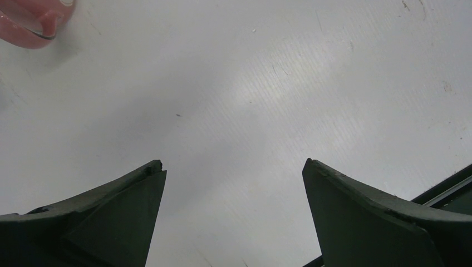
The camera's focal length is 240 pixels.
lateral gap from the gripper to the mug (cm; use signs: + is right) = -19.8
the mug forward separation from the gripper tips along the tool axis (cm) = 15.0
